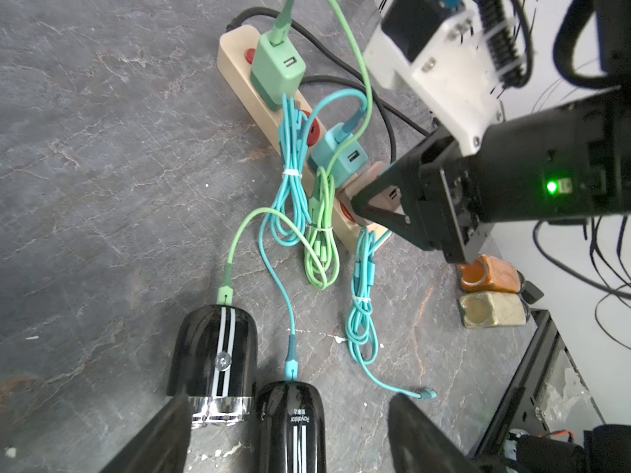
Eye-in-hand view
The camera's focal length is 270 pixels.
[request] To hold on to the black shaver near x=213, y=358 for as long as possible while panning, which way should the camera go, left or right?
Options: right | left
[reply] left
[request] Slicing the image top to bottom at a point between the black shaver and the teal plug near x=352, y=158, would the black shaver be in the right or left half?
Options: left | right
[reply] left
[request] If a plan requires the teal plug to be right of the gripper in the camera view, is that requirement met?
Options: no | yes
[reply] yes
